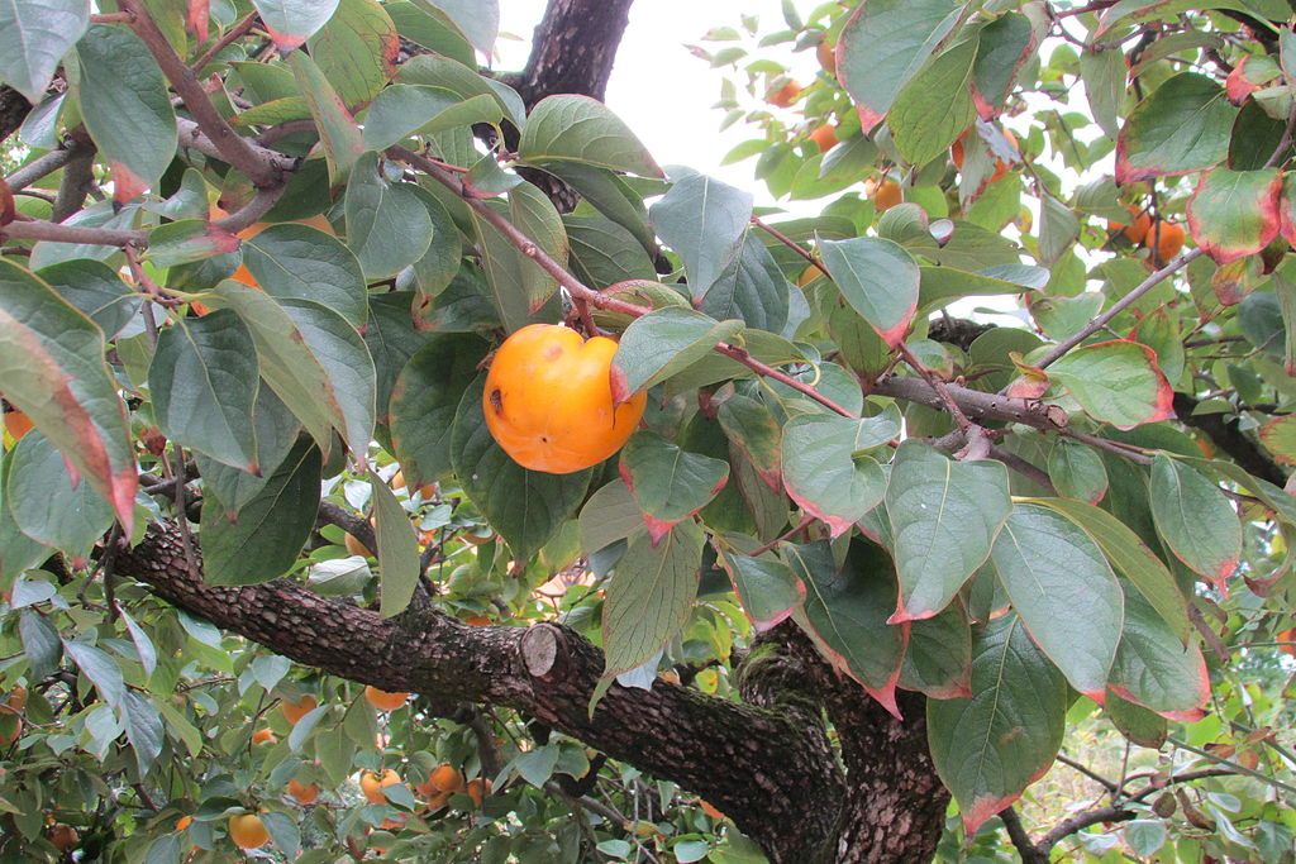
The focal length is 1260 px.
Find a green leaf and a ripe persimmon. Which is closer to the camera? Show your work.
Green leaf: pixel (1000, 721), depth ≈ 69.1 cm
Ripe persimmon: pixel (556, 399), depth ≈ 58.5 cm
Comparison: 58.5 < 69.1
Answer: ripe persimmon
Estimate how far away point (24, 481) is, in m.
0.55
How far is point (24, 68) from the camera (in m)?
0.47
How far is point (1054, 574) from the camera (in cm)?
58.0
